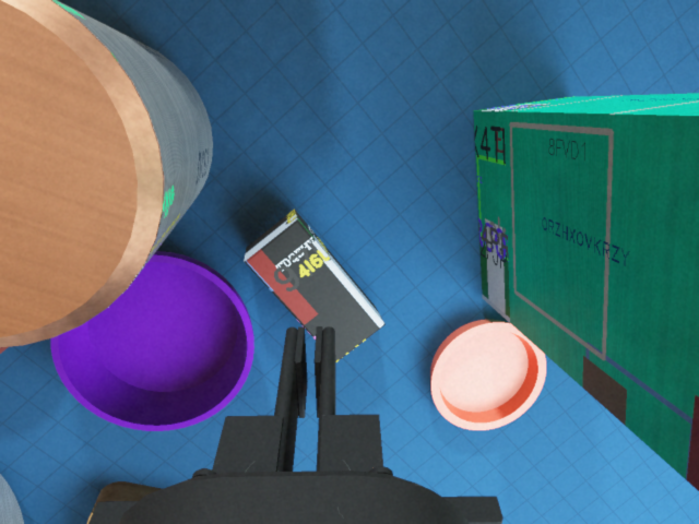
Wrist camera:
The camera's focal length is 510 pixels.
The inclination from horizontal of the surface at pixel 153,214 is 46°.
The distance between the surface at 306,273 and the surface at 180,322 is 6.2 cm.
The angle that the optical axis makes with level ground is 71°.
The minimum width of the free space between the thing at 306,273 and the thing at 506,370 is 3.7 cm.
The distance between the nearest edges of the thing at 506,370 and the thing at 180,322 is 8.5 cm.
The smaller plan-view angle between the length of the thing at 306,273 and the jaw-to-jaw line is 53°.
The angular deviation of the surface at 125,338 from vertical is 90°.
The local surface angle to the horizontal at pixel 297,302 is 0°.
